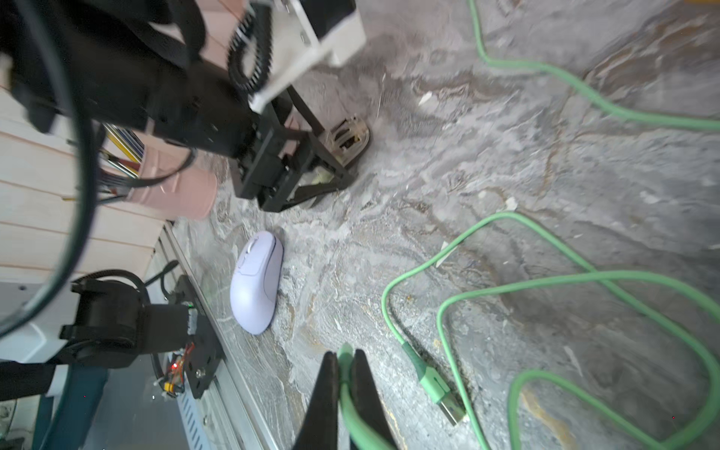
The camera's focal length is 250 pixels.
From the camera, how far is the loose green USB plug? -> approx. 162 mm
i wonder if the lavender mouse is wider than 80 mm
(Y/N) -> N
